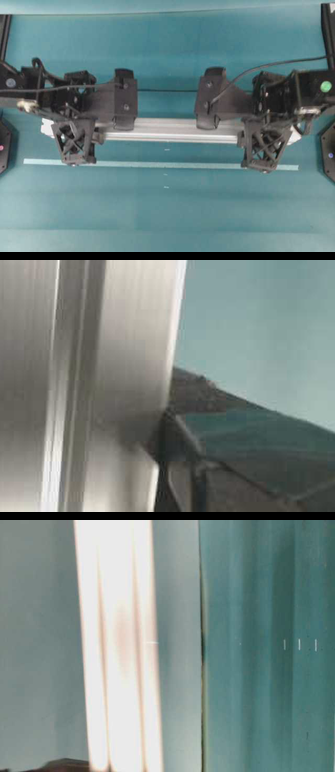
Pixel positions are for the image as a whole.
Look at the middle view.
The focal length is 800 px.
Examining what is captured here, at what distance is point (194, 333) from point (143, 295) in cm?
21.7

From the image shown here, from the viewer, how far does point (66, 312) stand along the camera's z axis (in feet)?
0.388

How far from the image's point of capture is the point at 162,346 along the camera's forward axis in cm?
12.0

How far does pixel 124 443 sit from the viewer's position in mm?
123

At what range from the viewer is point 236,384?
34.2 cm

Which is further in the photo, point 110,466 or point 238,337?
point 238,337

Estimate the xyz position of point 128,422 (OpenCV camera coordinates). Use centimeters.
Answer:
(-0.6, 0.6, 12.2)

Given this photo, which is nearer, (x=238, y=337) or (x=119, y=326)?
(x=119, y=326)

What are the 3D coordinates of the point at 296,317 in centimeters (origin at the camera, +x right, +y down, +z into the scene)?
(5.3, -2.8, 33.9)

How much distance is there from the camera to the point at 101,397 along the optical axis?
12.0 centimetres

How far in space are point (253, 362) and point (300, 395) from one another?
0.024m

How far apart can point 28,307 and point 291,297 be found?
0.766 ft

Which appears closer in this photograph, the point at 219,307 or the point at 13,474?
the point at 13,474

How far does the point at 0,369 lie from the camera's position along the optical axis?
116 millimetres

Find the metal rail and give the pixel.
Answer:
[86, 288]

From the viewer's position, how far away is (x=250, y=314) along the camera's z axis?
1.106ft

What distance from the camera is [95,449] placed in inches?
4.81
